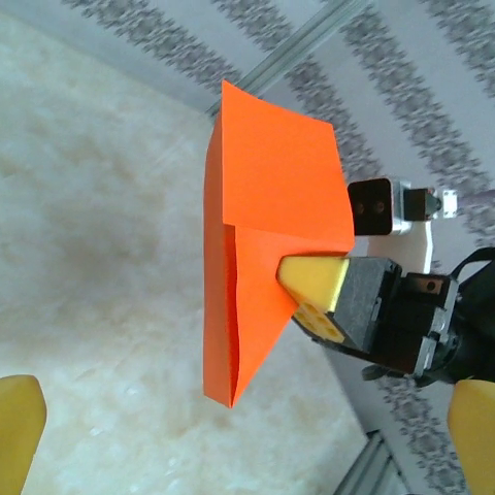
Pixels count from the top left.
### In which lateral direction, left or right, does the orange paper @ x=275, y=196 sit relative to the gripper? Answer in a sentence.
Compared with the jaws, the orange paper @ x=275, y=196 is off to the right.

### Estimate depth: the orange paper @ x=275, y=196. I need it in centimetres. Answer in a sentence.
Judging by eye, the orange paper @ x=275, y=196 is 24.9 centimeters from the camera.

